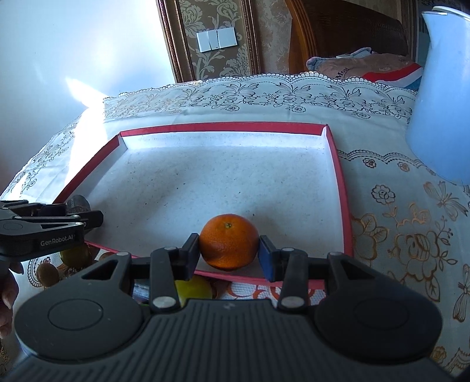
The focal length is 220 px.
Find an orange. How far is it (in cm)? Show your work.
Location: (230, 241)
Edges: (229, 213), (229, 271)
Size in pixels = 271 - 213 = 58 px
Real size: about 3.6 cm
Depth = focal length * real size / size in pixels = 220 * 3.6 / 58 = 13.7 cm
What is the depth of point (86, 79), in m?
0.663
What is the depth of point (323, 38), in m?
0.891
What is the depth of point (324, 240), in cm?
16.8
